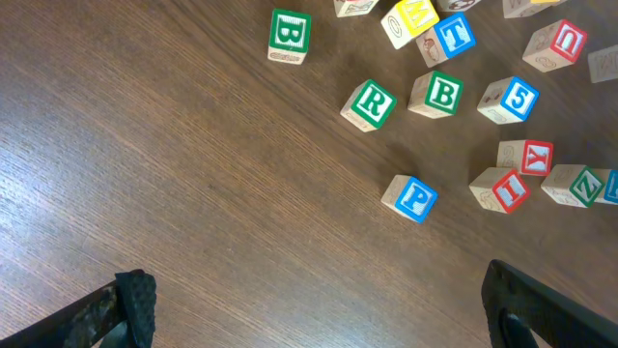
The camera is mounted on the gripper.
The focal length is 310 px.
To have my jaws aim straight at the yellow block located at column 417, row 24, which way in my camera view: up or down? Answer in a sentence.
Shift up, then it points at the yellow block located at column 417, row 24.

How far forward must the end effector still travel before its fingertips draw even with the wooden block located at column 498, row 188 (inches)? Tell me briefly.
Roughly 6.8 inches.

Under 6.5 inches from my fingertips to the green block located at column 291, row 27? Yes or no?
no

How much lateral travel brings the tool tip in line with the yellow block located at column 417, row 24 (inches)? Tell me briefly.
Roughly 3.5 inches right.

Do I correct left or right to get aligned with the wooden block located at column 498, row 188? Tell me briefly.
Right, judging by the image.

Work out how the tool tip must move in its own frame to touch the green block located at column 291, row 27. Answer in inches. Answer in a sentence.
Using the gripper's own axes, the move from the fingertips to the green block located at column 291, row 27 is 0.5 inches left, 2.7 inches up and 7.7 inches forward.

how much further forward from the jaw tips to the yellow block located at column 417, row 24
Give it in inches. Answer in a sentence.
The yellow block located at column 417, row 24 is 8.5 inches ahead.

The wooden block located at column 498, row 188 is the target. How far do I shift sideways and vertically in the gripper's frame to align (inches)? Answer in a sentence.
Aligning the claw with the wooden block located at column 498, row 188 in the gripper's frame takes 6.7 inches right and 2.4 inches down.

